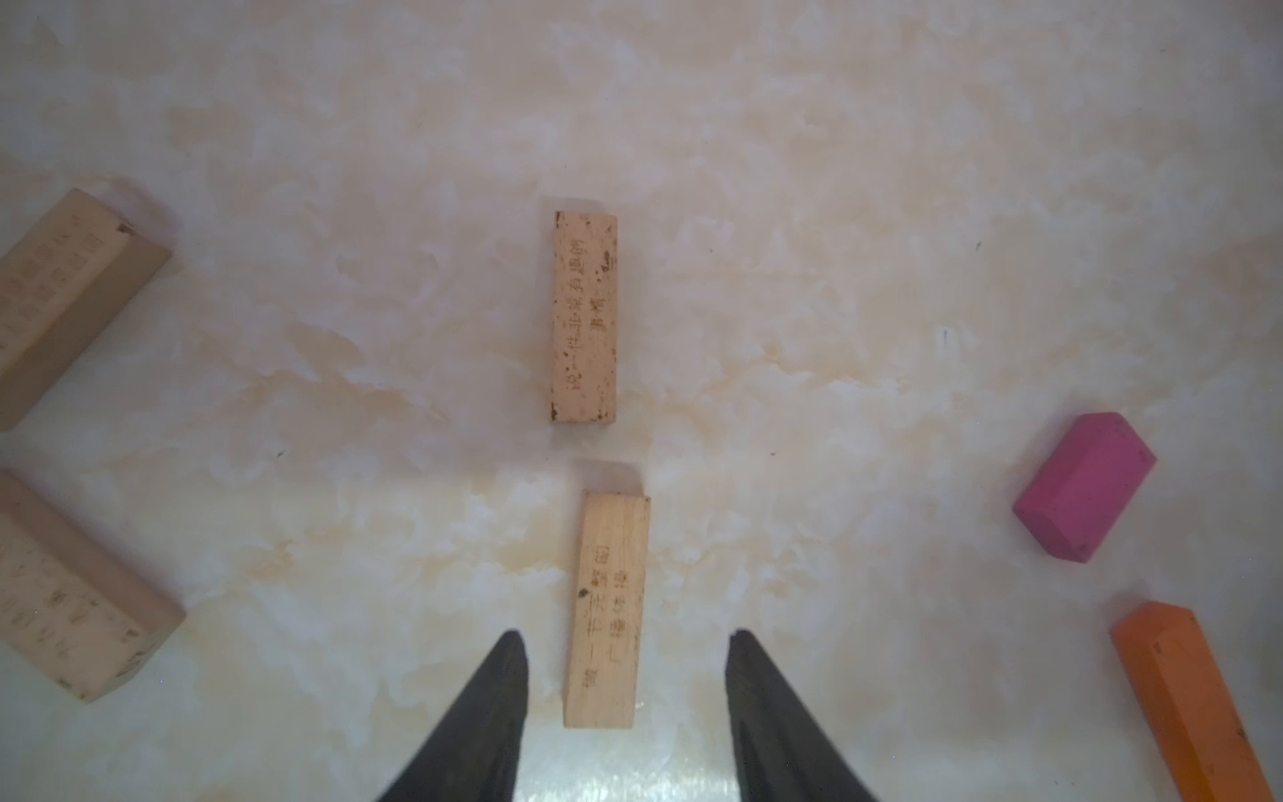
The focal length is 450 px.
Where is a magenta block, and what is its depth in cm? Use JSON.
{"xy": [1082, 484], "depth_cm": 19.2}
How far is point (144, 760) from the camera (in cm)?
14.5
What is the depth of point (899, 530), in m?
0.20
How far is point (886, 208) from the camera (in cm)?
21.0
